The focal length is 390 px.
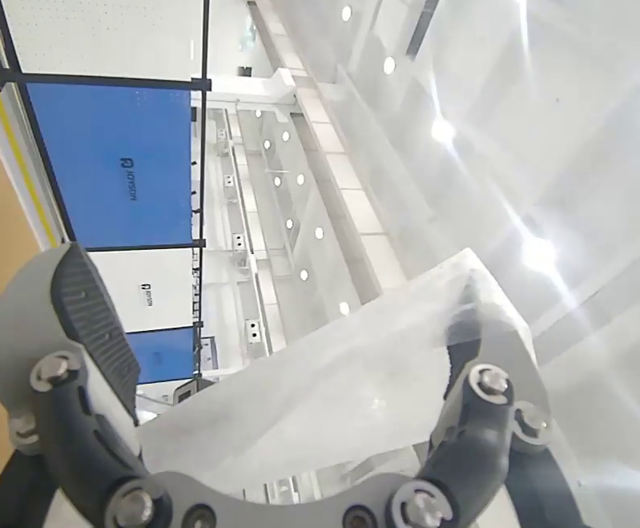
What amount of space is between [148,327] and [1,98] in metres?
2.719

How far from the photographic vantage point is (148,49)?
1970 millimetres

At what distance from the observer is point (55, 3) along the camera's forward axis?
5.522 ft

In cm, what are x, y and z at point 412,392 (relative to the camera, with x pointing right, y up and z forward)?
(2.8, -4.0, 12.2)

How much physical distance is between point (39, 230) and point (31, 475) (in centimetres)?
300.0

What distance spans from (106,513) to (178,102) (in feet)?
8.370

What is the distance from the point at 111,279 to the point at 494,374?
374.3cm

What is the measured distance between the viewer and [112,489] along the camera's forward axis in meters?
0.065

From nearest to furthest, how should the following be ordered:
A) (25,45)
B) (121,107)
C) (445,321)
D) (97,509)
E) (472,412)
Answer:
(97,509) → (472,412) → (445,321) → (25,45) → (121,107)

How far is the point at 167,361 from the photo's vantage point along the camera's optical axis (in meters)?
4.698

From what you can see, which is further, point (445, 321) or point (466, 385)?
point (445, 321)

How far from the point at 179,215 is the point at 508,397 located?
3105 millimetres

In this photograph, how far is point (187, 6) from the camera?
1.862 metres

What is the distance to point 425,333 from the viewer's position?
11.4cm

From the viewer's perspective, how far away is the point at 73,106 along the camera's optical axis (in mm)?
2081

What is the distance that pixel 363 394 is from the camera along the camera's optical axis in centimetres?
12.4

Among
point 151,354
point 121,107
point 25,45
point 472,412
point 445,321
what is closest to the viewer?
point 472,412

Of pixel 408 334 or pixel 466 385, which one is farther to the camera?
pixel 408 334

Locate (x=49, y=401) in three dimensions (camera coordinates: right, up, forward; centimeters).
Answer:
(-5.4, -2.8, 7.1)

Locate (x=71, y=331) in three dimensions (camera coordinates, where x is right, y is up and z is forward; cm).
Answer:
(-5.8, -1.6, 8.4)

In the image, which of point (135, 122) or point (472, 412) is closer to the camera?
point (472, 412)

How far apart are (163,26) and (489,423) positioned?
7.877ft

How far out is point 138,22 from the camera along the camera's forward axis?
185.5 cm
